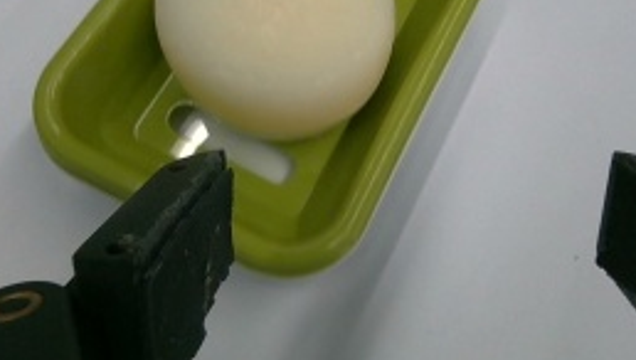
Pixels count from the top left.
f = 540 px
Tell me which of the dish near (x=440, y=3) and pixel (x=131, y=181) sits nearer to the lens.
pixel (x=131, y=181)
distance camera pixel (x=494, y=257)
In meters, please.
roughly 0.170 meters
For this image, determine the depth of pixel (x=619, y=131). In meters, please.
roughly 0.184 meters
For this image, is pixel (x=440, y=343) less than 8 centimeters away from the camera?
no
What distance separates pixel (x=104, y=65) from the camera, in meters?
roughly 0.153 meters
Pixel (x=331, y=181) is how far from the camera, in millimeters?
roughly 157 millimeters
